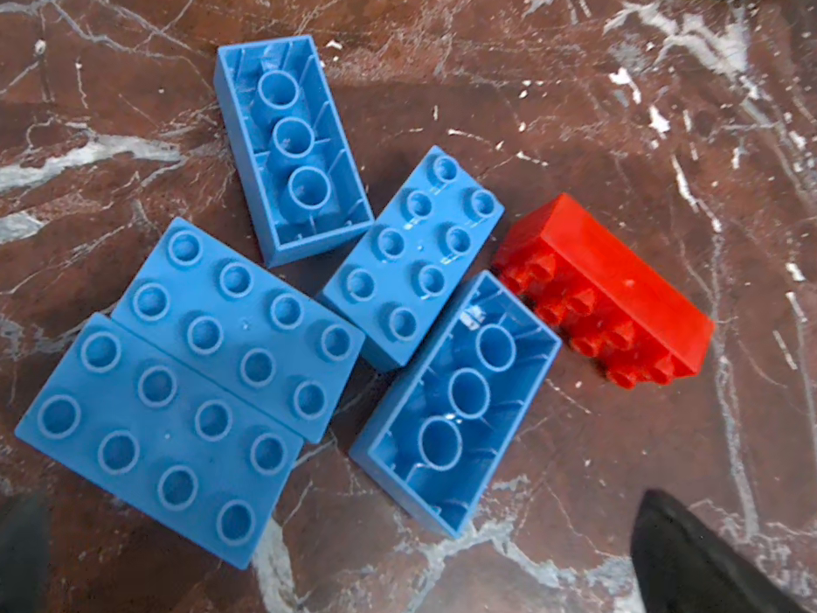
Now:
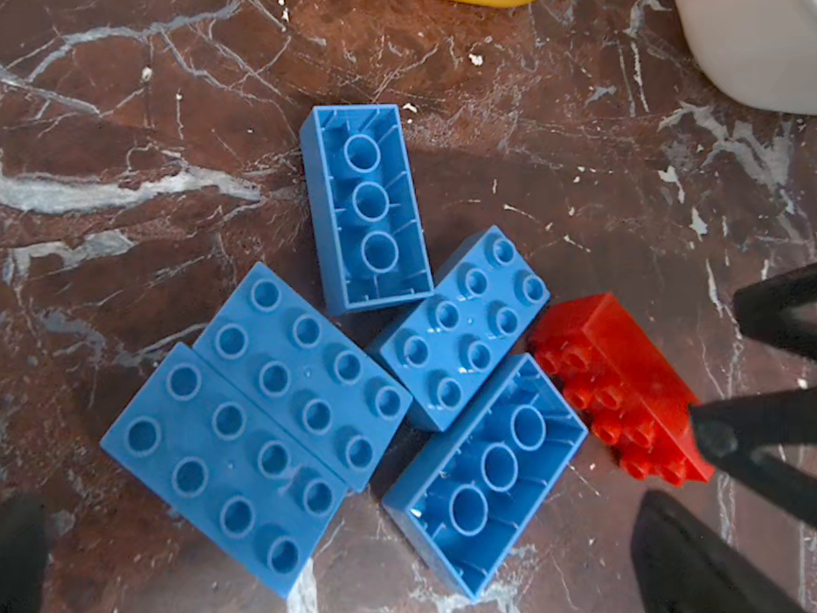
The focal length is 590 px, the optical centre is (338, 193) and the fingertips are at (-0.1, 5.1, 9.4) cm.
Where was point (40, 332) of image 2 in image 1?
out of view
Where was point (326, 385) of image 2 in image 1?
[265, 334]
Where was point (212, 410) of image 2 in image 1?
[137, 378]
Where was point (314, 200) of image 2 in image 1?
[236, 149]
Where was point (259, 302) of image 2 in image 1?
[179, 257]
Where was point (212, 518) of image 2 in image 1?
[150, 494]
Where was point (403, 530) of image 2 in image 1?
[377, 481]
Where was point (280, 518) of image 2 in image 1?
[227, 482]
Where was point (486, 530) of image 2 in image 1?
[462, 462]
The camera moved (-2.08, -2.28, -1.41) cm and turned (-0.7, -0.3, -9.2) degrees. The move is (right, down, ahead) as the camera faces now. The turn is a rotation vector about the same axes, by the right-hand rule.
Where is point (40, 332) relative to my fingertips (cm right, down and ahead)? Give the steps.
Match in image 1: out of view, so can't triangulate
Depth by eye ~ 17.4 cm
Right of the camera ~ -8.8 cm
Down from the camera ~ 3.8 cm
From the fingertips = (right, down, depth) - fingertips = (-8.8, 3.8, 17.4) - (-0.1, 5.1, 9.4) = (-8.7, -1.3, 8.0) cm
Would closing now pinch that exact spot? no
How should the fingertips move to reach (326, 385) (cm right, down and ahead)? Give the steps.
Match in image 1: (265, 334)
Lens distortion: small
With the camera's turn undone = (265, 334) rotated by (0.7, 0.3, 9.2) degrees = (247, 313)
Shift in x = 247 - 326 = -79 px
Pixels from centre = 247 - 338 = -91 px
Depth = (focal length * move right - pixels from centre * move ahead) / shift = (590 * (-2.08) - (-91) * (-1.41)) / (-79) = (-1227.2 - 128.31) / (-79) = -1355.51 / (-79) = 17.2 cm
Right of the camera ~ -0.3 cm
Down from the camera ~ 5.2 cm
From the fingertips = (right, down, depth) - fingertips = (-0.3, 5.2, 17.2) - (-0.1, 5.1, 9.4) = (-0.2, 0.1, 7.8) cm
Would closing now pinch that exact spot? no
